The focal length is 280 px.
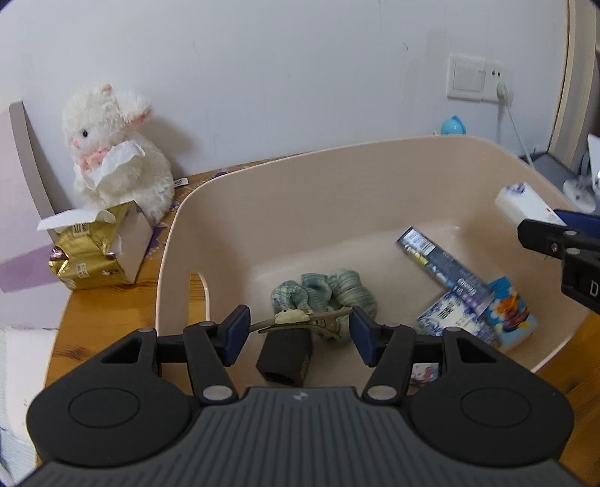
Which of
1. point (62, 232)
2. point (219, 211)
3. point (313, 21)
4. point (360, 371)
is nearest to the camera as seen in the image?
point (360, 371)

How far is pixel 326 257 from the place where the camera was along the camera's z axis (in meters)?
0.292

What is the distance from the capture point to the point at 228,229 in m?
0.243

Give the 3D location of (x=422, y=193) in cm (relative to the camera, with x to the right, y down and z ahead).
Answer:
(12.5, -5.3, 27.0)

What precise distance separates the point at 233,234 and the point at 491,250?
26.9cm

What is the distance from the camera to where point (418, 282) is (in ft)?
0.846

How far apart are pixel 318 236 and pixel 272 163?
0.093 m

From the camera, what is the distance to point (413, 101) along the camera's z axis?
0.431 metres

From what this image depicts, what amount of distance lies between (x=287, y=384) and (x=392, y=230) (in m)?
0.191

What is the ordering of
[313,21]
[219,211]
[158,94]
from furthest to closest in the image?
[158,94] > [313,21] > [219,211]

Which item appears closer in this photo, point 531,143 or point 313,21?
point 313,21

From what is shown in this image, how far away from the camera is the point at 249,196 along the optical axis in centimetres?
23.2

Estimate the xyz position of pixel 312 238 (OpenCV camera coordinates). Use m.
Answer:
(0.011, -0.006, 0.280)

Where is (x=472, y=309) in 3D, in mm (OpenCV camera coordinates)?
(142, 55, 198)

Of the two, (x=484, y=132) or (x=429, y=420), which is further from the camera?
(x=484, y=132)

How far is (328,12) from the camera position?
0.311 meters

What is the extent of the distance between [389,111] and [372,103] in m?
0.038

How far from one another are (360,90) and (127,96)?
1.188ft

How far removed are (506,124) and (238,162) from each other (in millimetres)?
592

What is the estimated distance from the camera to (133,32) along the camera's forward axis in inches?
10.75

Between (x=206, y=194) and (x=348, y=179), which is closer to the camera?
(x=206, y=194)

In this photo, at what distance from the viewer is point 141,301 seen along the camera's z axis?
0.937 feet

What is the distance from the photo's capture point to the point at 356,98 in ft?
1.378
